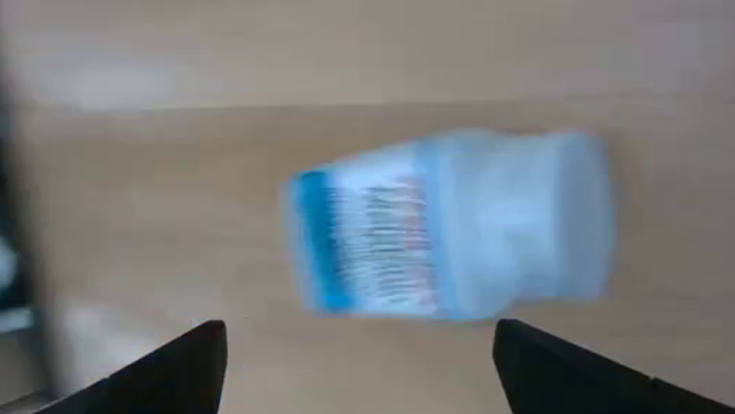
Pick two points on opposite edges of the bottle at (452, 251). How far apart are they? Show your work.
Real size ≈ 5.0 cm
Endpoints: (452, 131), (452, 320)
Size in the image = 320 - 131 = 189 px
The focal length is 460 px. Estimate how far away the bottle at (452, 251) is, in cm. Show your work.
Distance = focal length * real size / size in the image = 460 * 5.0 / 189 = 12.2 cm
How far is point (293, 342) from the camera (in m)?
0.227
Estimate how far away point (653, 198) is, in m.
0.111
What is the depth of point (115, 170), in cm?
32.7
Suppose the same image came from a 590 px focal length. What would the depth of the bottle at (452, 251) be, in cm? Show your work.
Distance = focal length * real size / size in the image = 590 * 5.0 / 189 = 15.6 cm
